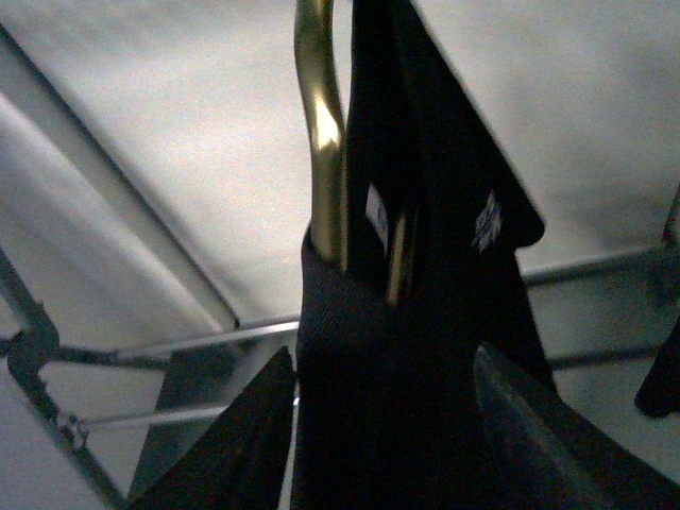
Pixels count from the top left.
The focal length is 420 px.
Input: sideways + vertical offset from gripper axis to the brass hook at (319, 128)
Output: left 13 mm, then up 47 mm
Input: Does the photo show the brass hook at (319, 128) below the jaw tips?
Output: no
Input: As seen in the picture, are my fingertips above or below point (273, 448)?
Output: above
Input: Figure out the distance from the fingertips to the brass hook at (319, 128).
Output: ~55 mm
